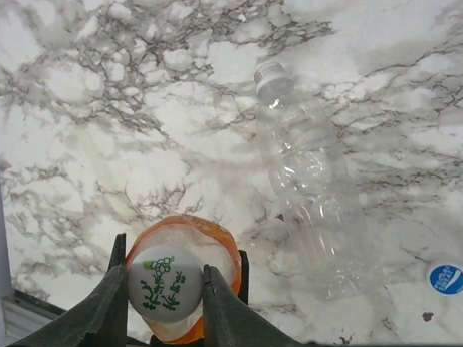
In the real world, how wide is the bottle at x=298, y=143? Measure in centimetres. Something like 7.0 cm.
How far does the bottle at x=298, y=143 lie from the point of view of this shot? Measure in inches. Close to 14.6 in.
